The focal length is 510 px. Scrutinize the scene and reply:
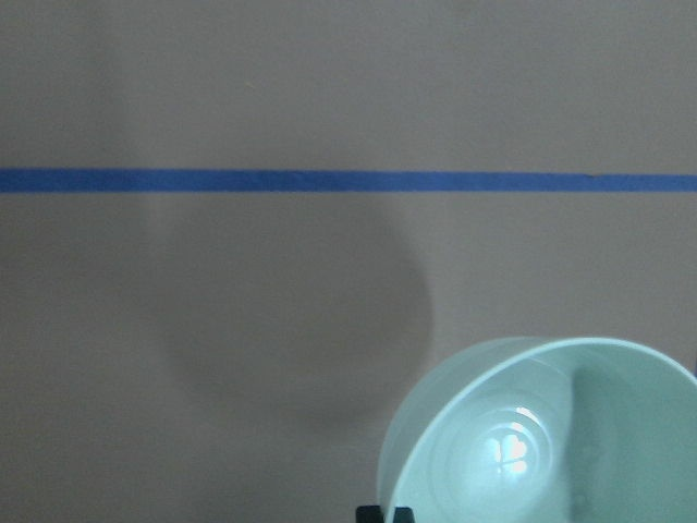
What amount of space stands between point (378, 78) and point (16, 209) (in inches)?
6.62

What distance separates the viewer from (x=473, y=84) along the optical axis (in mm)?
257

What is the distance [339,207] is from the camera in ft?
0.803

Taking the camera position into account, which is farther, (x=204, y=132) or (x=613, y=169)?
(x=613, y=169)

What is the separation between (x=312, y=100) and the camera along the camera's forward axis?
0.235 meters

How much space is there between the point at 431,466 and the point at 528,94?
19.2 cm

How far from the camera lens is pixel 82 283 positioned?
216 mm

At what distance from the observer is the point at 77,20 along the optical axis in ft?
0.671

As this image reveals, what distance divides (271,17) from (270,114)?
42mm

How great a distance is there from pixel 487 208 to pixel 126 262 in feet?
0.586

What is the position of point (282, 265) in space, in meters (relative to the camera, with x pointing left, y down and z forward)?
(0.031, 0.001, 0.240)

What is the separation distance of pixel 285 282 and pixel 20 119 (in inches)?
5.06

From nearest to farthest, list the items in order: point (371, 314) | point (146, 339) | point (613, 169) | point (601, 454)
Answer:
1. point (601, 454)
2. point (146, 339)
3. point (371, 314)
4. point (613, 169)

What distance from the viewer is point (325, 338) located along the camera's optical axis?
25.0 cm

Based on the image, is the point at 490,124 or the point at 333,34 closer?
the point at 333,34

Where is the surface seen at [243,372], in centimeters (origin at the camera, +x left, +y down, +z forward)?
(5.0, 5.2, 24.1)

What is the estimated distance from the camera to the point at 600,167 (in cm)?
28.4

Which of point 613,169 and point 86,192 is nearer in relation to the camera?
point 86,192

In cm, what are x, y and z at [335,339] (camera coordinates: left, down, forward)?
(0.6, 3.8, 25.2)

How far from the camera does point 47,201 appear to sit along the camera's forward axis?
0.209 metres

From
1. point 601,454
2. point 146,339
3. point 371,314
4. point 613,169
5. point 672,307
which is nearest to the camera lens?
point 601,454

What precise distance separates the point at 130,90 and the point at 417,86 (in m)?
0.132

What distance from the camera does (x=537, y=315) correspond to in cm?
28.3
